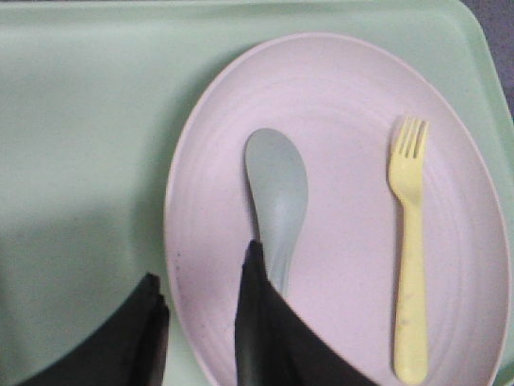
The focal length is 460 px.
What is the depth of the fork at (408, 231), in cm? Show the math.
True span ≈ 15.7 cm
Opposite edges: (408, 117), (408, 384)
Apparent span = 384 - 117 = 267 px
Distance from the camera = focal length * true span / apparent span = 460 * 15.7 / 267 = 27.0 cm
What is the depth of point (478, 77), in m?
0.351
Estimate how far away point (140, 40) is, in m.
0.222
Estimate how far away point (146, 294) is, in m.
0.108
